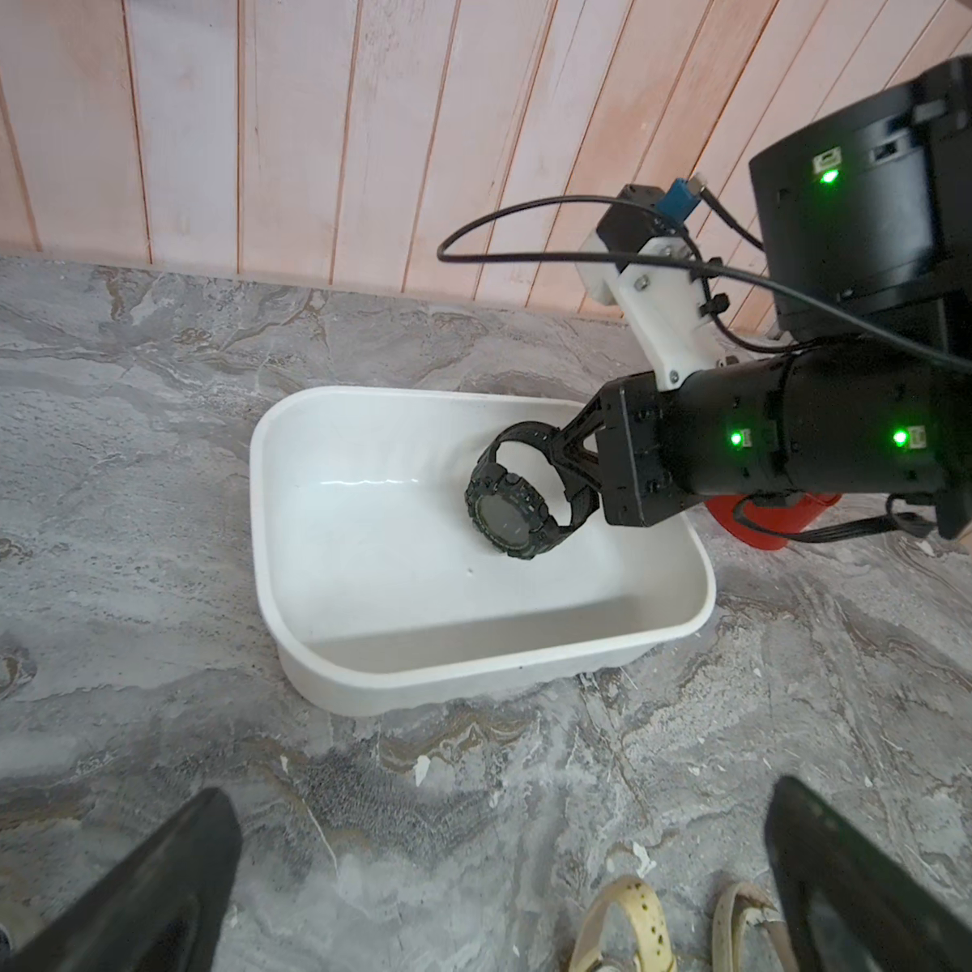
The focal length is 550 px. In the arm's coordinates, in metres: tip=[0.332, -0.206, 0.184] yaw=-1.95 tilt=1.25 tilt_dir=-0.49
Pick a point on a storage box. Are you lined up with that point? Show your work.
Storage box: at (452, 674)
Where the gripper would land if lowered straight down: (361, 940)
Error right in the picture: about 0.014 m
Error up in the picture: about 0.075 m
Picture right, in the arm's axes = (cos(yaw), sin(yaw)) = (cos(-1.95), sin(-1.95)) = (-0.370, -0.929)
Picture up, in the arm's axes = (-sin(yaw), cos(yaw)) = (0.929, -0.370)
Move = error right * picture right + error up * picture up = 0.014 * (-0.370, -0.929) + 0.075 * (0.929, -0.370) = (0.064, -0.041) m
Target = tip + move = (0.332, -0.206) + (0.064, -0.041) = (0.396, -0.247) m
Length of the move = sqrt(0.064^2 + (-0.041)^2) = 0.076 m
Lined up (within 0.02 m)? 0.076 >= 0.02, so no
